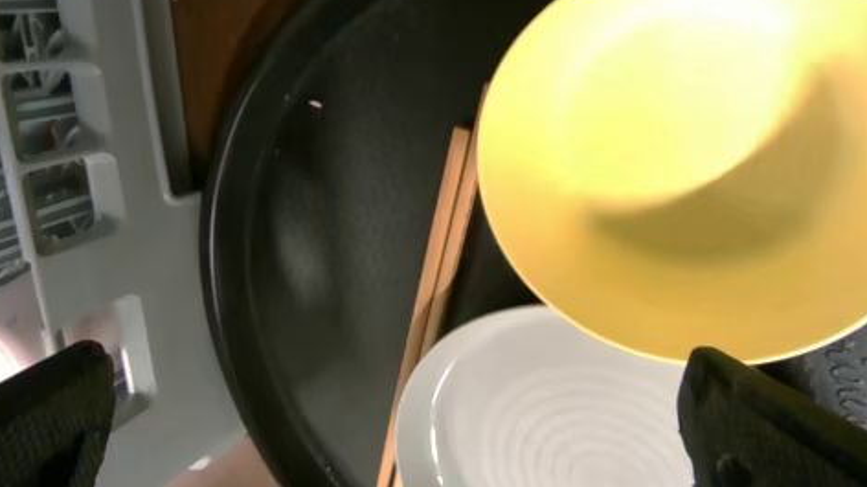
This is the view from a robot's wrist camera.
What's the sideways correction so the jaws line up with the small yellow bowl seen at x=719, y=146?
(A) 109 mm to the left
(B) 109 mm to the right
B
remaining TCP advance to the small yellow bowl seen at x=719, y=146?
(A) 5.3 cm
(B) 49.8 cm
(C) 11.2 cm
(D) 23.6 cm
C
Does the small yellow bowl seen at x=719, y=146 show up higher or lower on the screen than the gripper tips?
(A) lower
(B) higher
B
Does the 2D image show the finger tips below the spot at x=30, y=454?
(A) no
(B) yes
A
